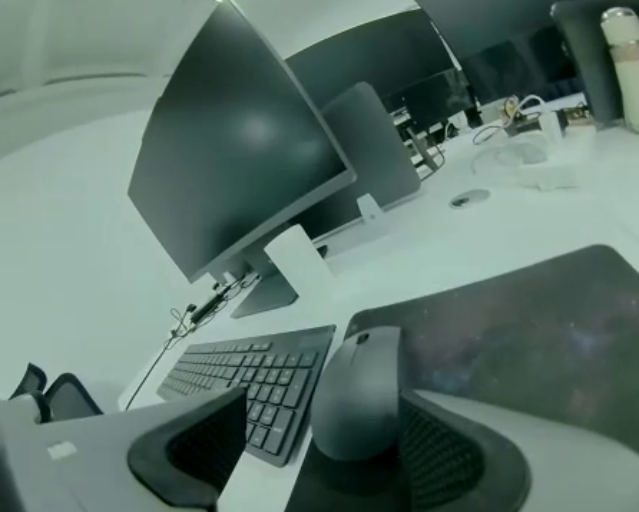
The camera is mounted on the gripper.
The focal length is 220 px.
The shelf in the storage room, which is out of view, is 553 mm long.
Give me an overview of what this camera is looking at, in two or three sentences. The view is a tilted, wide-angle look at a white office desk with a monitor, a dark keyboard and a mouse between the two gripper fingers. A dark mat with a starry pattern lies on the right. More dark screens, some cables and a pale bottle can be seen farther back.
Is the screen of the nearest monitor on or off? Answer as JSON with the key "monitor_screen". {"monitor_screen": "off"}
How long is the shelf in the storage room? 553 mm
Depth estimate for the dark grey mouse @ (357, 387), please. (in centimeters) Roughly 11.3 cm
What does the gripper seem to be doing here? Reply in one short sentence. It seems to be picking up or putting down a computer mouse on a desk.
